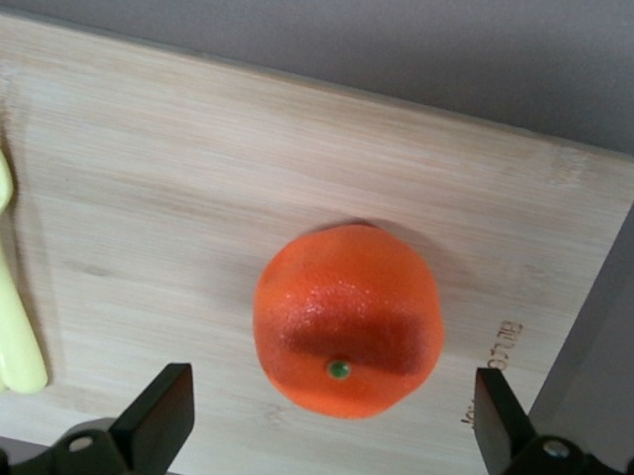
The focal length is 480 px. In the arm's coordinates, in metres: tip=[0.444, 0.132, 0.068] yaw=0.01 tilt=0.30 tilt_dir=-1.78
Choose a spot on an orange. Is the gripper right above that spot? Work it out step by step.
Orange: pixel (349, 320)
Where the gripper would land: (336, 381)
Error right in the image: about 0.004 m
Error up in the image: about 0.024 m
Image right, in the arm's axes = (cos(yaw), sin(yaw)) = (cos(0.01), sin(0.01)) = (1.000, 0.010)
Image up, in the arm's axes = (-sin(yaw), cos(yaw)) = (-0.010, 1.000)
Move = error right * image right + error up * image up = 0.004 * (1.000, 0.010) + 0.024 * (-0.010, 1.000) = (0.004, 0.024) m
New position = tip + move = (0.444, 0.132) + (0.004, 0.024) = (0.448, 0.156) m
Length of the move = sqrt(0.004^2 + 0.024^2) = 0.024 m
Lined up (within 0.02 m)? 0.024 >= 0.02, so no
